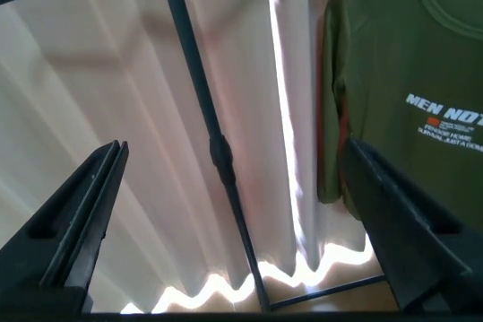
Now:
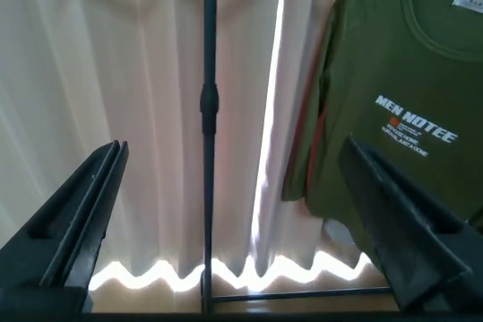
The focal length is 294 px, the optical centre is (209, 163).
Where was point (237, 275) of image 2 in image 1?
[291, 275]
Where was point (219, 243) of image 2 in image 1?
[265, 249]
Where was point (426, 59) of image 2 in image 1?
[464, 51]
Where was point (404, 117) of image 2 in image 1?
[447, 115]
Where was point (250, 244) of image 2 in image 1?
[296, 243]
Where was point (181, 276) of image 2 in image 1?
[235, 287]
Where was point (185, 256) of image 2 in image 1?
[233, 267]
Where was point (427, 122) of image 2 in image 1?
[480, 115]
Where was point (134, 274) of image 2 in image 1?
[190, 295]
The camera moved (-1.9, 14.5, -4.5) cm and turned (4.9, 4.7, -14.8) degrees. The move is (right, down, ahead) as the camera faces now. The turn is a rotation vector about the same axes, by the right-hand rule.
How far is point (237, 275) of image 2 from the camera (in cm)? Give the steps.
Same point in image 1: (291, 275)
Lens distortion: small
With the camera's turn undone = (291, 275) rotated by (-4.9, -4.7, 14.8) degrees = (233, 317)
Shift in y = 317 - 275 = 42 px
Pixels from centre = 317 - 163 = 154 px
Depth = (focal length * move down - pixels from centre * move ahead) / shift = (294 * 14.5 - 154 * (-4.5)) / 42 = (4263 - (-693)) / 42 = 4956 / 42 = 118.0 cm
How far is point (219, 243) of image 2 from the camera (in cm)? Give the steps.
Same point in image 1: (265, 249)
Lens distortion: small
With the camera's turn undone = (265, 249) rotated by (-4.9, -4.7, 14.8) degrees = (214, 285)
Shift in y = 285 - 243 = 42 px
Pixels from centre = 285 - 163 = 122 px
Depth = (focal length * move down - pixels from centre * move ahead) / shift = (294 * 14.5 - 122 * (-4.5)) / 42 = (4263 - (-549)) / 42 = 4812 / 42 = 114.6 cm
